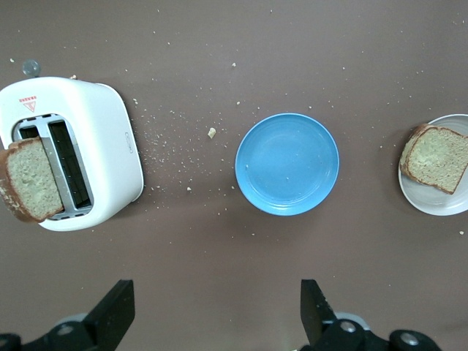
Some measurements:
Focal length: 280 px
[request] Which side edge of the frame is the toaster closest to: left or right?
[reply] left
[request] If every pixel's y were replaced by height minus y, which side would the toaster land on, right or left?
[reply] left
